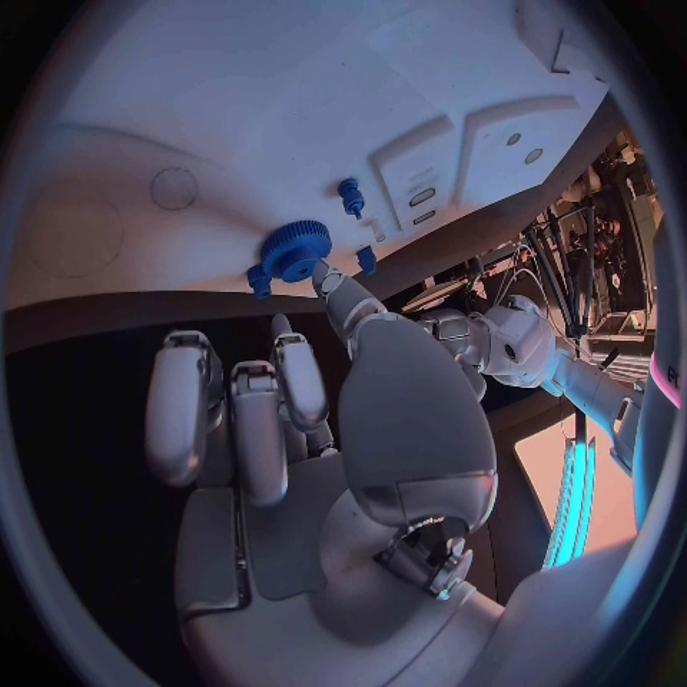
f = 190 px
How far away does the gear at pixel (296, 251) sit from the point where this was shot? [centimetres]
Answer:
13.9
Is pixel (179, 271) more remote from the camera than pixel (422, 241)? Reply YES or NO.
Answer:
NO
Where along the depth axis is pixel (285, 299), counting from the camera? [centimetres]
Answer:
30.2
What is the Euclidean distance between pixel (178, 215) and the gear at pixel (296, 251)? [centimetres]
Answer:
8.5
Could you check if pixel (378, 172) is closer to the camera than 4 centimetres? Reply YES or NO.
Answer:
NO
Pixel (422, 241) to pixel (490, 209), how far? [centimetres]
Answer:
11.5
